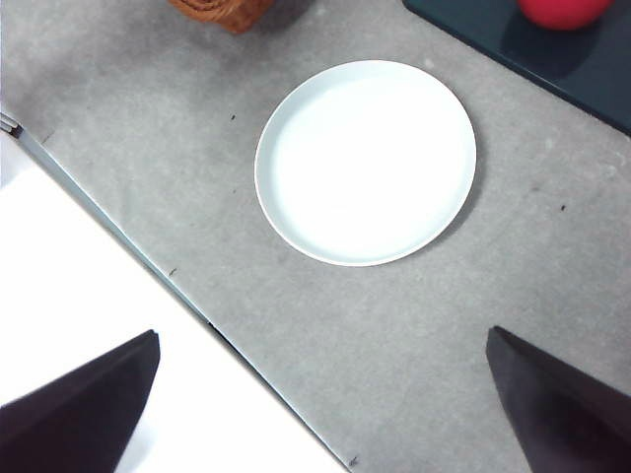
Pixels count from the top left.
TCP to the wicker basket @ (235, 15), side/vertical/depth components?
8.3 cm left; 11.3 cm up; 36.5 cm forward

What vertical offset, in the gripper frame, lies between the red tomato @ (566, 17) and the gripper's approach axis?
10.5 cm up

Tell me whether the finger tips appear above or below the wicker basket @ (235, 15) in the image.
below

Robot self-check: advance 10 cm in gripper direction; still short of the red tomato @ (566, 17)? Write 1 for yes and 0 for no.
1

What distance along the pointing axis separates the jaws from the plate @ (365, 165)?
28.0 cm

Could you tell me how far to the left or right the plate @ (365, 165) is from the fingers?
3.6 cm right

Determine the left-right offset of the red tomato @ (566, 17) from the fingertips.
18.9 cm right

